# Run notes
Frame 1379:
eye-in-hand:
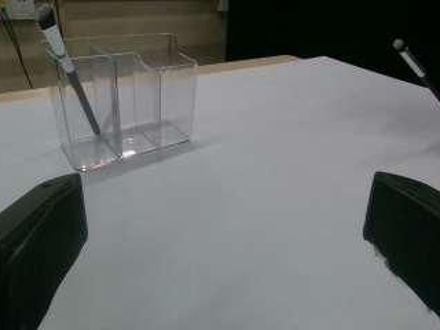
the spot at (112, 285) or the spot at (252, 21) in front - the spot at (112, 285)
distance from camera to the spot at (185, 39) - 68.7 in
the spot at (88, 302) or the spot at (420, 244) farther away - the spot at (88, 302)
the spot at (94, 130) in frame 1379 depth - 9.7 in
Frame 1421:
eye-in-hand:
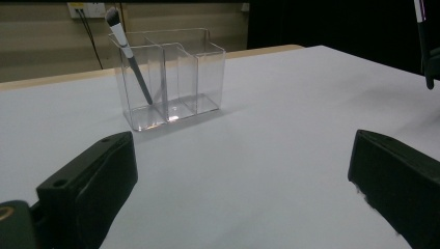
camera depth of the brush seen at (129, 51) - 8.6 in
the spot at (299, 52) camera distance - 24.1 in
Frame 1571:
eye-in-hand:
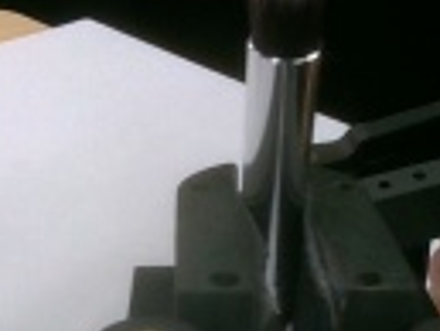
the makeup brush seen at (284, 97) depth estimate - 3.3 in
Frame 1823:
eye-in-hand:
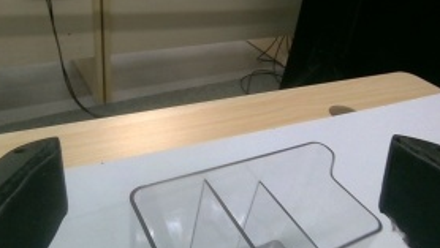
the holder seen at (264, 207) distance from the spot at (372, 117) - 12.6 in
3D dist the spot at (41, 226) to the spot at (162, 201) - 3.9 in
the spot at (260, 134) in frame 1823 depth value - 15.6 in
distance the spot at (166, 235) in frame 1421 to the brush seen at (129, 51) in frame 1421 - 6.7 in
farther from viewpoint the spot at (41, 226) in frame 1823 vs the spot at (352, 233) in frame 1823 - the spot at (352, 233) in frame 1823
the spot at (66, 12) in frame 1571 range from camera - 55.3 in
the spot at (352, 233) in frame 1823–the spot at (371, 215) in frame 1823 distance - 0.6 in
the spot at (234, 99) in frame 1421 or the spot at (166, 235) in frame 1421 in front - the spot at (166, 235) in frame 1421
